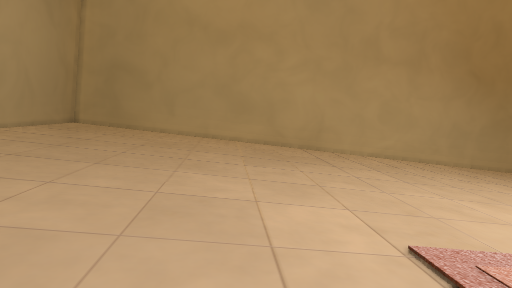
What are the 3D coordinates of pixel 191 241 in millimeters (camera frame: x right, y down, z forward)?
(-153, 232, 690)

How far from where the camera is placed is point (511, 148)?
3.531 metres

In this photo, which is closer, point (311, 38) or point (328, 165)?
point (328, 165)

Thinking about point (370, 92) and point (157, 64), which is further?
point (370, 92)

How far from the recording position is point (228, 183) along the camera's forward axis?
1.287 meters

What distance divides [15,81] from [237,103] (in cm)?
185.6

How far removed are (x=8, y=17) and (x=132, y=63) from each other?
42.85 inches

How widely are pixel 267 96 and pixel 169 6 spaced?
1353mm

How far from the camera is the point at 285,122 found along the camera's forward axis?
3.210 m

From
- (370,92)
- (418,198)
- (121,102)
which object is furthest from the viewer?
(370,92)

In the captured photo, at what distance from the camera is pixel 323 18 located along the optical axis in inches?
122.99

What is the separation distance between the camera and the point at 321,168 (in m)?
2.046

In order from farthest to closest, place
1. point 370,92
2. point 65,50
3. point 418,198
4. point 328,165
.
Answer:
point 370,92 > point 65,50 > point 328,165 > point 418,198

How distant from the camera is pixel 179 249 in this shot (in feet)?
2.115

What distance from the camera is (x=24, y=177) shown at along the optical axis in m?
1.008

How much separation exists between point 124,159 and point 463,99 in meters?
3.687

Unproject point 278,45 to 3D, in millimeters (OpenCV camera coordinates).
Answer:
(241, -1055, 3108)

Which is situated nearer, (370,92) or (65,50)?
(65,50)

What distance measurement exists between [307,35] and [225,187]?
244.0 cm

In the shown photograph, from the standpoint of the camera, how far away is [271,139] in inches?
126.61

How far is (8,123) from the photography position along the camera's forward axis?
6.841 feet

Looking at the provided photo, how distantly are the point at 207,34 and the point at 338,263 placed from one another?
2.829m

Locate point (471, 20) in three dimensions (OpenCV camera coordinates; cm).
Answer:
(244.7, -140.3, 329.5)
